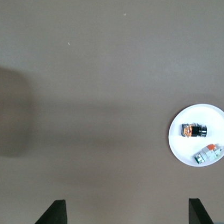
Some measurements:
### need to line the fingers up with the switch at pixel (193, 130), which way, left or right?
right

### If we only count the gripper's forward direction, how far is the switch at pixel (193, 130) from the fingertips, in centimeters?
41.4 cm

